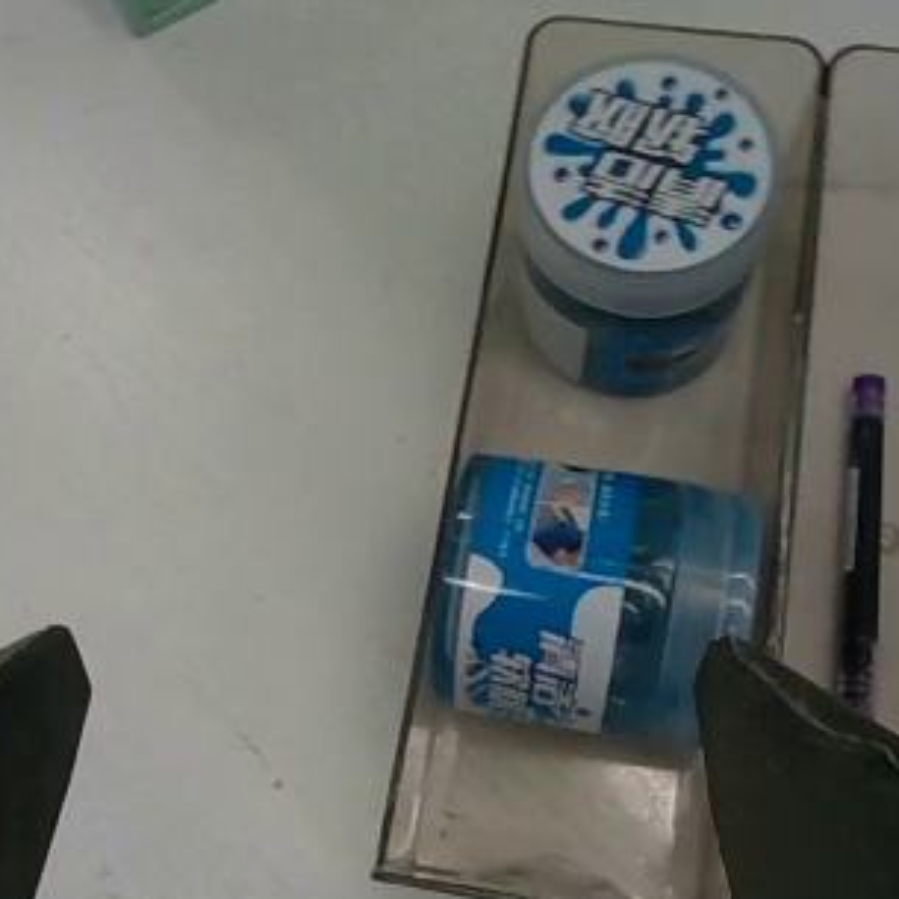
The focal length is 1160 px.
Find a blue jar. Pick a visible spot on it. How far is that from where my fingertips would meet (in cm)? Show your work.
Where the fingertips would meet: pixel (388, 664), depth ≈ 14.9 cm
Blue jar: pixel (590, 579), depth ≈ 25.7 cm
Ahead = object depth − fingertip depth = 25.7 − 14.9 = 10.8 cm
Right of the fingertips ≈ 4.0 cm
Down from the fingertips ≈ -0.7 cm
Total distance = √(ahead² + right² + down²) = √(10.8² + 4.0² + (-0.7)²) = 11.5 cm
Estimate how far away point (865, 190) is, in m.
0.353
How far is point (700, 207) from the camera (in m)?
0.275
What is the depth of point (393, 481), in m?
0.337
